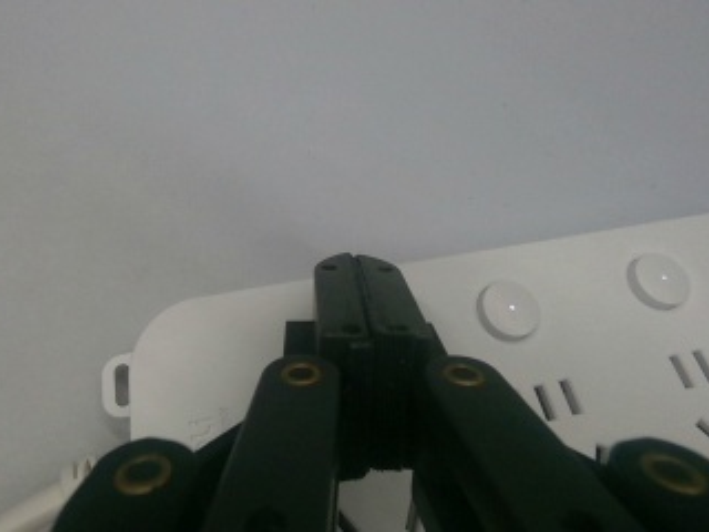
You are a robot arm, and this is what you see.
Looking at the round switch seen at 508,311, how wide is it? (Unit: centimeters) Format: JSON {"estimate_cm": 1.5}
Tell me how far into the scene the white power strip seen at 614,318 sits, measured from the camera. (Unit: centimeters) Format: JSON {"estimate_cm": 12.1}
